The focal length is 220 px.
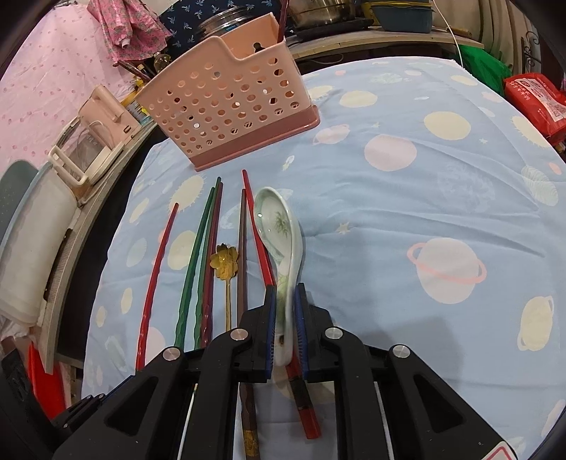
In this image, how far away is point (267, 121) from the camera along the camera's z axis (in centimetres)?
22.1

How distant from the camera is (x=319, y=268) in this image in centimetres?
13.7

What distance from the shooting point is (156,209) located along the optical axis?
0.28m

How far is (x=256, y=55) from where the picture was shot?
0.15 m

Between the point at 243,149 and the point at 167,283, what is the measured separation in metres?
0.18

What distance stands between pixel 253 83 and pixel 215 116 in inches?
2.33

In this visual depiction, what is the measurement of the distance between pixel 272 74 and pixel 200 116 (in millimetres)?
95

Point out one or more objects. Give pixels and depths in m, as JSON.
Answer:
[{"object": "white spoon", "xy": [279, 226], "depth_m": 0.159}]

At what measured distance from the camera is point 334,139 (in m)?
0.20

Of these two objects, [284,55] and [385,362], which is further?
[284,55]

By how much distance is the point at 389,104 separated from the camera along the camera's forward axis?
0.651 feet

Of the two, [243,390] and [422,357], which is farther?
[243,390]

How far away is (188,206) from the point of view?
24.3cm

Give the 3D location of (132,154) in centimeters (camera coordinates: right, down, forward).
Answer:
(-39.7, -21.7, 43.9)

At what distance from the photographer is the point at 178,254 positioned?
205mm

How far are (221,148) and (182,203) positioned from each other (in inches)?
3.36

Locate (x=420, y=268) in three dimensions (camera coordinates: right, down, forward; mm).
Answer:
(79, 18, 109)

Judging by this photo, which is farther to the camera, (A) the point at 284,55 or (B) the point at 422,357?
(A) the point at 284,55
